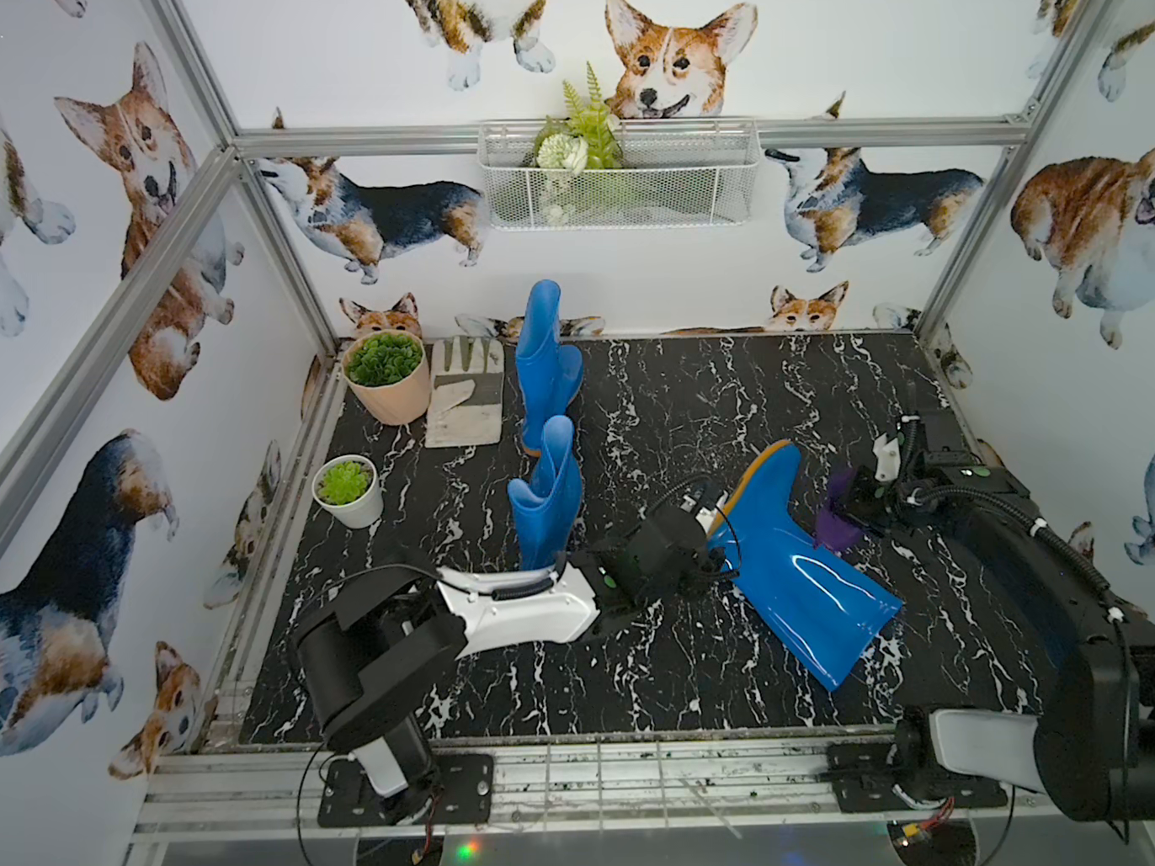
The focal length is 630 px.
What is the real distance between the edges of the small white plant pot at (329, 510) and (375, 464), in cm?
9.0
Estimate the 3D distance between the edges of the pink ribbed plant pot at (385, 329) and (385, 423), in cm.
16.1
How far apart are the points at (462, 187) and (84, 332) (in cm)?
55.0
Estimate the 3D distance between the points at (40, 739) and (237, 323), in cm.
55.5
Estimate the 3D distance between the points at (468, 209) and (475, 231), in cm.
4.3
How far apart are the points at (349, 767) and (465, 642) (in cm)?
46.4
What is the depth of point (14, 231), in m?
0.595
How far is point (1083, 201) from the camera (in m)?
0.884
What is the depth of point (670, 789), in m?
0.759
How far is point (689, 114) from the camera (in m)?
0.943
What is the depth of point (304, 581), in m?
0.931
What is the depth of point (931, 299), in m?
1.211
